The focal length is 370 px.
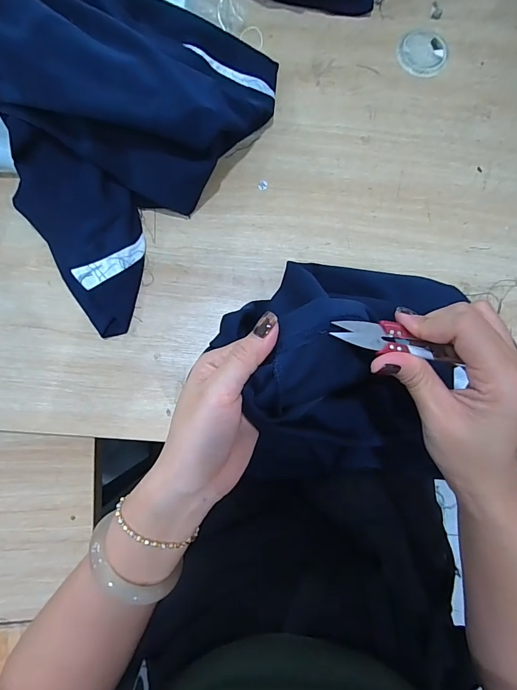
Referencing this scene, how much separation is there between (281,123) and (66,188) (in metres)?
0.26

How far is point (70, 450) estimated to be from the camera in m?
0.43

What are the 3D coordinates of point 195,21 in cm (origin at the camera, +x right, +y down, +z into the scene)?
(-7.1, -36.3, 41.8)

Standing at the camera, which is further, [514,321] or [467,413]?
[514,321]

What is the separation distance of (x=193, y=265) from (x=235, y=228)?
0.07m

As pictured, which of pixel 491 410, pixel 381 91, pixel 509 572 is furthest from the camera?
pixel 381 91

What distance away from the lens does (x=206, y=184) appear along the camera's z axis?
43.4 centimetres

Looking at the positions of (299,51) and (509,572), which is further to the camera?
(299,51)

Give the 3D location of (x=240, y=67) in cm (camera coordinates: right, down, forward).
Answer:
(-2.1, -32.0, 43.1)

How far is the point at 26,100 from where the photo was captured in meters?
0.32

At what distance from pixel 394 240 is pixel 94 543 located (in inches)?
16.41

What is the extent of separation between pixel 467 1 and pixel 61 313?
64.1cm

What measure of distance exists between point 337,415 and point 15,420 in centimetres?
33.0

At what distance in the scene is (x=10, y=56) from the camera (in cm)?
30.8

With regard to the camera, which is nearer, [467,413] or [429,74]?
[467,413]

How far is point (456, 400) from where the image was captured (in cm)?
22.1

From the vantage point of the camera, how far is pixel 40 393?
0.40 metres

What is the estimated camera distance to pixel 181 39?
15.72 inches

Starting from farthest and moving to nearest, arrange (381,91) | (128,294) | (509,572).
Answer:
(381,91) → (128,294) → (509,572)

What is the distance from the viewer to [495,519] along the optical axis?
0.772ft

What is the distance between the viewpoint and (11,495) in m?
0.42

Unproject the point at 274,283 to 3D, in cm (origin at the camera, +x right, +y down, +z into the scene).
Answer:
(1.8, -7.0, 42.7)

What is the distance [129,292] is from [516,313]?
0.44 meters
